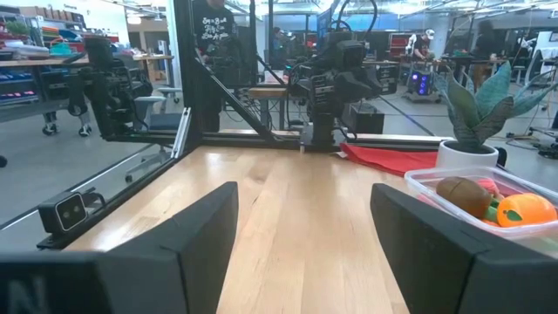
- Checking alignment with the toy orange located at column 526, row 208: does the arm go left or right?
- Looks like right.
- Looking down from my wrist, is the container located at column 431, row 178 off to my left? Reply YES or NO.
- NO
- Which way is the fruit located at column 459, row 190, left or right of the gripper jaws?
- Easy: right.
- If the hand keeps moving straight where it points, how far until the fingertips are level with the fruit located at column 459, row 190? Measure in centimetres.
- Close to 24.5 centimetres.
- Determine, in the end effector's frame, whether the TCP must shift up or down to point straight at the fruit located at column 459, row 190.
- In the gripper's own frame, pointing straight at the fruit located at column 459, row 190 requires the gripper to move down.
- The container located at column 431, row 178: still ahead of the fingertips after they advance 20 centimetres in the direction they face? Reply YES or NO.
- YES
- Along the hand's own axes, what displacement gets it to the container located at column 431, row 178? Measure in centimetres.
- It's 24.0 centimetres to the right, 14.4 centimetres down and 32.2 centimetres forward.
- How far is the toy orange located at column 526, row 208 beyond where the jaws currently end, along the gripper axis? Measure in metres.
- Estimated 0.195 metres.
